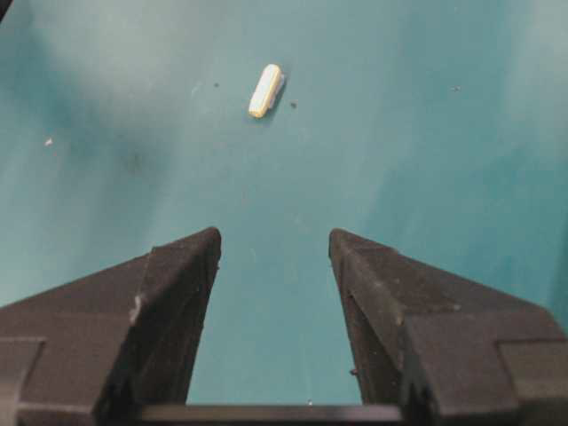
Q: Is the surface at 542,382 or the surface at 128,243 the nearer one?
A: The surface at 542,382.
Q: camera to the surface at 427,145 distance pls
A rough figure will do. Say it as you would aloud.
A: Twenty-five centimetres.
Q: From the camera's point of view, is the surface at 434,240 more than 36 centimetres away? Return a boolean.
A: False
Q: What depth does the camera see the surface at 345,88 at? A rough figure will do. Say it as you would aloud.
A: Twenty-six centimetres.
